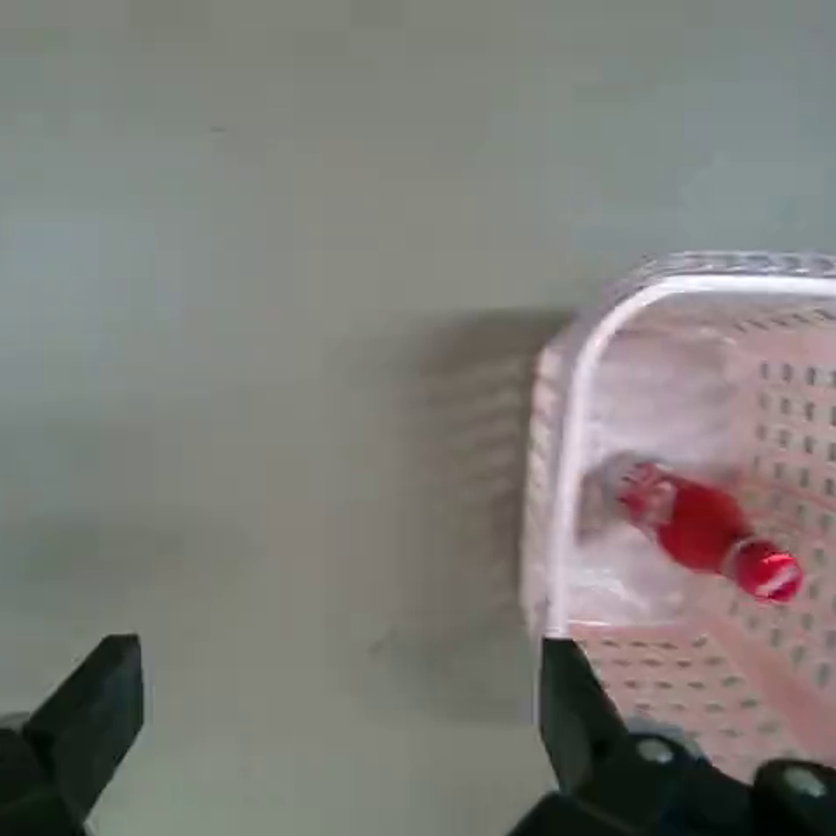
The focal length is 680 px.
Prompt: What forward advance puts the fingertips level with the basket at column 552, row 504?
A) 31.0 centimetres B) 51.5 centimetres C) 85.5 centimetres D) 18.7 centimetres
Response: D

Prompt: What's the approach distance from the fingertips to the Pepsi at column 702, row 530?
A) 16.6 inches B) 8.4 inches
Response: B

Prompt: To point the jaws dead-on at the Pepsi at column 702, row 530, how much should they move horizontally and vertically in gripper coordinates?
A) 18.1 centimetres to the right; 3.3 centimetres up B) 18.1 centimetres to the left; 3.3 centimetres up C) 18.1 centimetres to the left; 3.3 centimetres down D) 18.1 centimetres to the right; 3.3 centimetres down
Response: D

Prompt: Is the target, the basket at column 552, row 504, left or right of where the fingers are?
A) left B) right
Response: B

